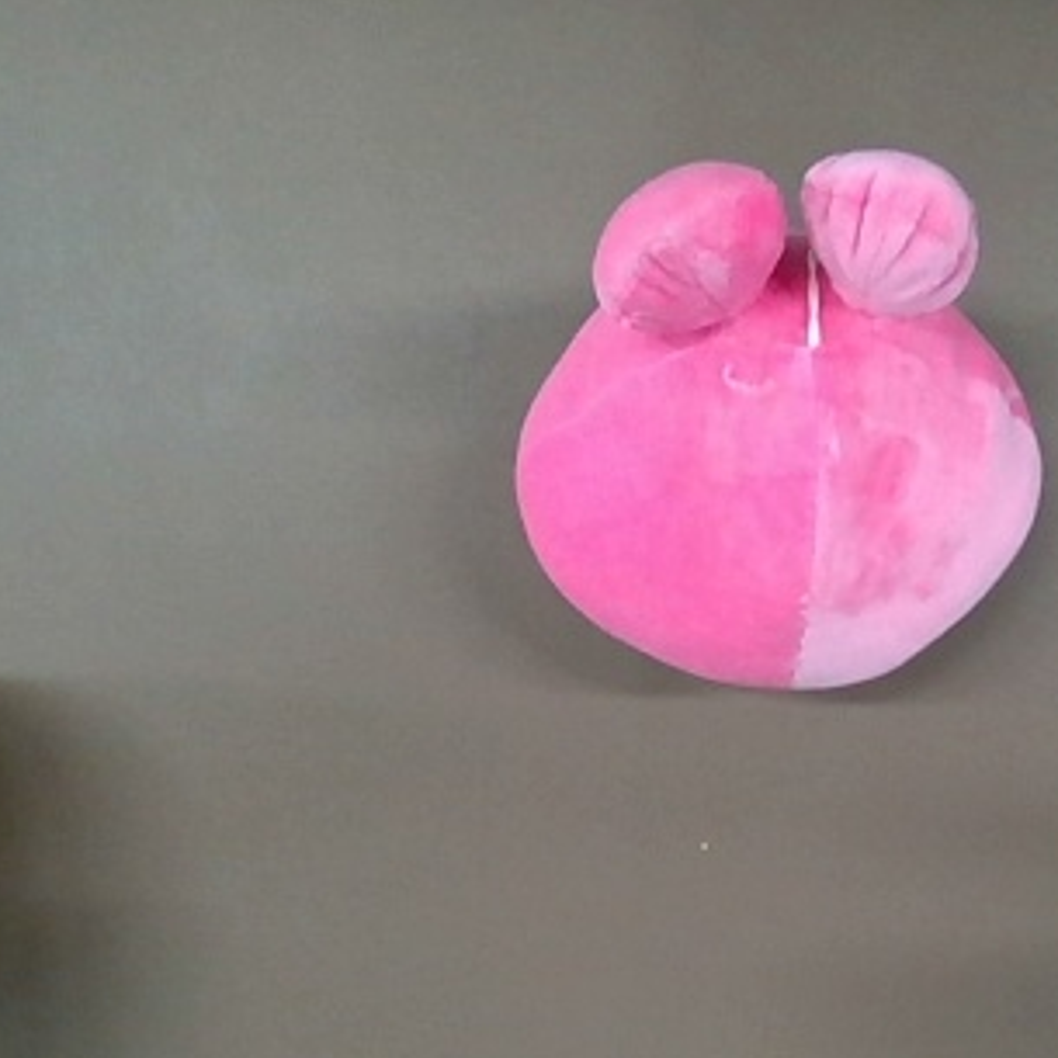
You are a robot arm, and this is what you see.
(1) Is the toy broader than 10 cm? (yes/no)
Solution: Yes
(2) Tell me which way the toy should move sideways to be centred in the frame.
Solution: Left
